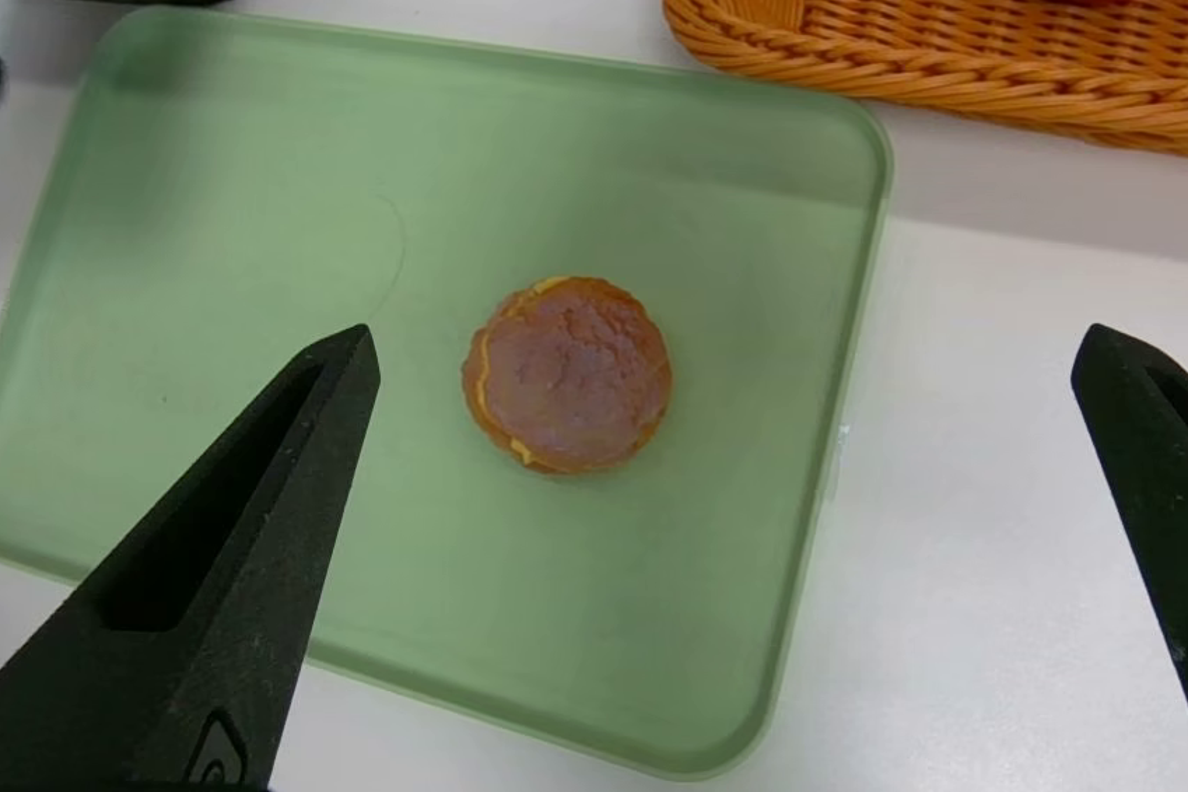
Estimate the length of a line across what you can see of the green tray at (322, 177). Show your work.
True size: about 27.5 cm
Opposite edges: (339, 669), (499, 50)
Size in the image = sqrt((499 - 339)^2 + (669 - 50)^2) = 639 px
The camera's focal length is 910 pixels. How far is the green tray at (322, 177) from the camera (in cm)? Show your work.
Distance from the camera = focal length * true size / size in the image = 910 * 27.5 / 639 = 39.2 cm
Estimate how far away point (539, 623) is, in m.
0.356
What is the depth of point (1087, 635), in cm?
31.9
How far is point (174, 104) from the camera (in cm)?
43.7
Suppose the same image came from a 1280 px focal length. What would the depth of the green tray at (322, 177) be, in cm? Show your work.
Distance from the camera = focal length * true size / size in the image = 1280 * 27.5 / 639 = 55.1 cm
